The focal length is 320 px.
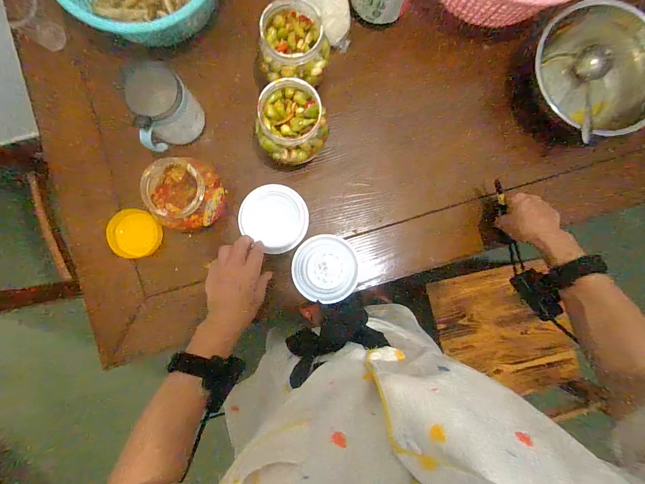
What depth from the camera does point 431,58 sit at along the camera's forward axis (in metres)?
0.649

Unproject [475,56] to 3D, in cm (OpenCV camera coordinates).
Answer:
(28.9, -35.0, 59.6)

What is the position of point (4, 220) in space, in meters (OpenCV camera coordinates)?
(-0.673, -0.046, 0.669)

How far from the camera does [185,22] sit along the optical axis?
19.27 inches

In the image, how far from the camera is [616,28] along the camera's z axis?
20.47 inches

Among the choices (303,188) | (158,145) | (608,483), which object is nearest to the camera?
(608,483)

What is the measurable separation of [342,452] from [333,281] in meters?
0.292

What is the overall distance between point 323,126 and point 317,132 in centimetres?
1.3

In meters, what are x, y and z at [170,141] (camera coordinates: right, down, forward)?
(-0.248, -0.164, 0.515)

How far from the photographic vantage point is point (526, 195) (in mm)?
474

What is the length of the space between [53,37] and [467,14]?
68.9cm

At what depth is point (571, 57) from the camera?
564 millimetres

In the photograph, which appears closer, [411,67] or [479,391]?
[479,391]

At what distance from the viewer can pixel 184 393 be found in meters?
0.351

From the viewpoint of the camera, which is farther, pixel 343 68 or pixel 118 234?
pixel 343 68

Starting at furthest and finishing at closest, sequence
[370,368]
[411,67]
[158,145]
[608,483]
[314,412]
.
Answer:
1. [411,67]
2. [158,145]
3. [370,368]
4. [314,412]
5. [608,483]

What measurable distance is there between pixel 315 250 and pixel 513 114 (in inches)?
17.03

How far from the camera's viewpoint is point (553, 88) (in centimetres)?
58.7

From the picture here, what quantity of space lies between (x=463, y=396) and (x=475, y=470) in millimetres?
62

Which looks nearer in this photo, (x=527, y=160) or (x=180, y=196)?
(x=180, y=196)

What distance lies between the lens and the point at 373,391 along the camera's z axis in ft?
0.866

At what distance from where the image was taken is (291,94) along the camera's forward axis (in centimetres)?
46.3

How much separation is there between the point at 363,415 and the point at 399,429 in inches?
1.13
